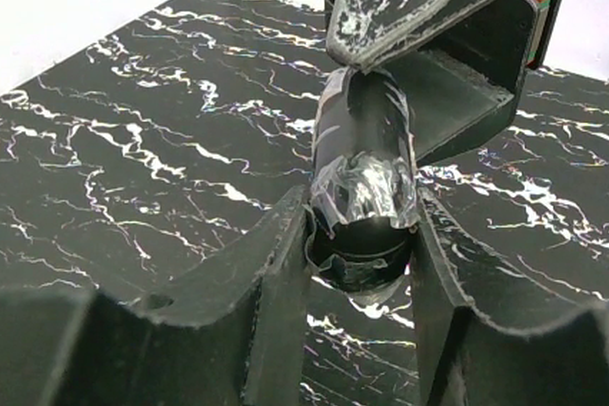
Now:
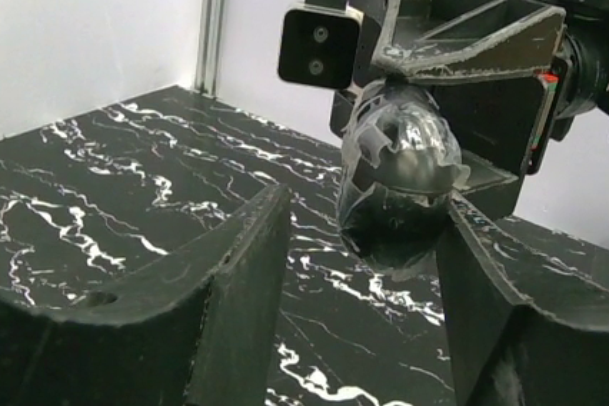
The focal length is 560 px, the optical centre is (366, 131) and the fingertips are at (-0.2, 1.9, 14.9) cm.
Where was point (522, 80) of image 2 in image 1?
out of view
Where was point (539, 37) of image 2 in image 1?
out of view
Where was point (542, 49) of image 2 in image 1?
out of view
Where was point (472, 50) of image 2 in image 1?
out of view
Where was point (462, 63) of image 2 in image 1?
[430, 21]
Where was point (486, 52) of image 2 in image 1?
out of view
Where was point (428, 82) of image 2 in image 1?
[390, 59]
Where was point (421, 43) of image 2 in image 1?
out of view
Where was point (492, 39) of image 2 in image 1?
out of view
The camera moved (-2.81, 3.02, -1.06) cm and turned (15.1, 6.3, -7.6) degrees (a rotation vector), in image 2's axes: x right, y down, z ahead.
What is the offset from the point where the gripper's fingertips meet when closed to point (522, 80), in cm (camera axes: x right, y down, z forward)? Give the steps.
Match in image 1: out of view, so can't triangulate
Depth ≈ 21.0 cm
Right of the camera = (x − centre x) × depth ÷ focal length = (522 − 366) × 21.0 ÷ 560 = 5.8 cm
Down from the camera = (y − centre y) × depth ÷ focal length = (80 − 131) × 21.0 ÷ 560 = -1.9 cm
Offset = (right, down, depth) − fingertips = (5.8, -1.9, 21.0) − (-0.2, 1.9, 14.9) = (6.0, -3.8, 6.1) cm
Would closing now pinch that exact spot? no
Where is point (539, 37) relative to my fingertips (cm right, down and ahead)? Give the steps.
Match in image 1: out of view, so can't triangulate
Depth ≈ 19.2 cm
Right of the camera = (x − centre x) × depth ÷ focal length = (539 − 366) × 19.2 ÷ 560 = 5.9 cm
Down from the camera = (y − centre y) × depth ÷ focal length = (37 − 131) × 19.2 ÷ 560 = -3.2 cm
Offset = (right, down, depth) − fingertips = (5.9, -3.2, 19.2) − (-0.2, 1.9, 14.9) = (6.1, -5.1, 4.3) cm
Would closing now pinch that exact spot? no
